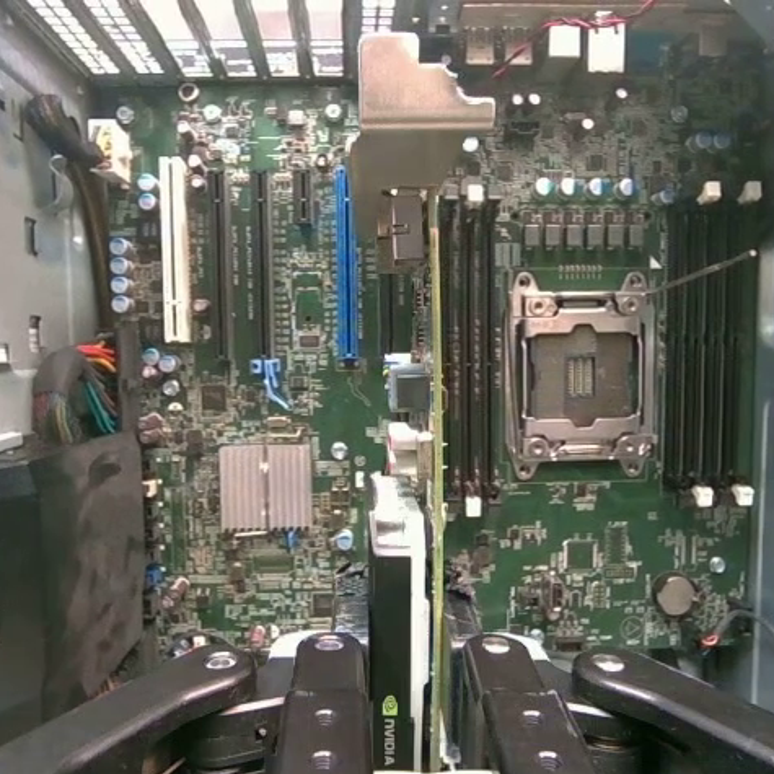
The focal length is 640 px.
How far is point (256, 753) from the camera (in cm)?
9.4
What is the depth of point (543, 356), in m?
0.318
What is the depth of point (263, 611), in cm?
32.5
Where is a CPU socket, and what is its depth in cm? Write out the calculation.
Position in the image: (579, 346)
Endpoints: (579, 293), (581, 461)
Span in pixels = √((581 - 579)² + (461 - 293)²) = 168 px
Actual span ≈ 8.3 cm
Depth = focal length · actual span / span in pixels = 640 · 8.3 / 168 = 31.6 cm
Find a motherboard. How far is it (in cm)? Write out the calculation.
Position in the image: (597, 383)
Endpoints: (144, 357), (753, 338)
Span in pixels = √((753 - 144)² + (357 - 338)²) = 609 px
Actual span ≈ 30.4 cm
Depth = focal length · actual span / span in pixels = 640 · 30.4 / 609 = 31.9 cm
